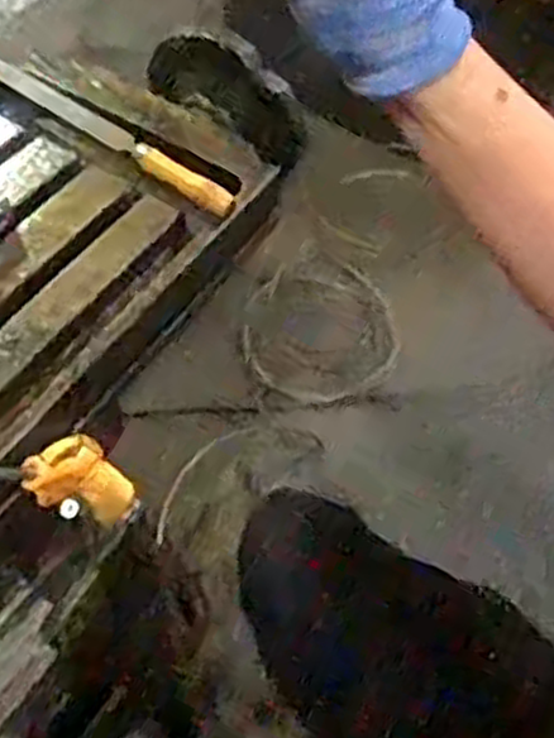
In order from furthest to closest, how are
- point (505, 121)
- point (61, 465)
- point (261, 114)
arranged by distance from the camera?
1. point (261, 114)
2. point (61, 465)
3. point (505, 121)

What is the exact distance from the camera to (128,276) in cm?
60.4

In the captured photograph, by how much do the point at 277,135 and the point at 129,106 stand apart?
4.63 inches

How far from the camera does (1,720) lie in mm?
615

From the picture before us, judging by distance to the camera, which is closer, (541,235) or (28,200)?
(541,235)

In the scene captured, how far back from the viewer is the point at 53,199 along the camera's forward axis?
0.629 meters

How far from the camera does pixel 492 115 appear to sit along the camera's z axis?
358 mm

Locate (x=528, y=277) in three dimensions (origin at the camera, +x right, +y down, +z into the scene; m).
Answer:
(0.110, -0.041, 0.404)

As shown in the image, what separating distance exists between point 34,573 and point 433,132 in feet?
1.337

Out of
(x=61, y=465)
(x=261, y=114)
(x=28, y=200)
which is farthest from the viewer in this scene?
(x=261, y=114)

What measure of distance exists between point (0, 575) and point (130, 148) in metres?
0.302

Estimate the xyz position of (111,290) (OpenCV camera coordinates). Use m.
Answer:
(-0.107, -0.052, 0.600)

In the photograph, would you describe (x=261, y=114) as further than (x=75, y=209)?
Yes

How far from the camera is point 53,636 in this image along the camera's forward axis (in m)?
0.627

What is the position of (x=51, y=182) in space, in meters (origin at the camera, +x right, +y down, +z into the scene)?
(-0.156, -0.129, 0.634)

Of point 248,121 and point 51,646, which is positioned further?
point 248,121

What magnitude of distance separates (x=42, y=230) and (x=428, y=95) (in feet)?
1.107

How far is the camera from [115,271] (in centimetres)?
59.9

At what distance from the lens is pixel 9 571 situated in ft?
2.016

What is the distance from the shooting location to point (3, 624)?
0.616 metres

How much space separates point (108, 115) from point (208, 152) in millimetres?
79

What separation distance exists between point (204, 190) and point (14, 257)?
133 millimetres

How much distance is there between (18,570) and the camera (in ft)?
2.027
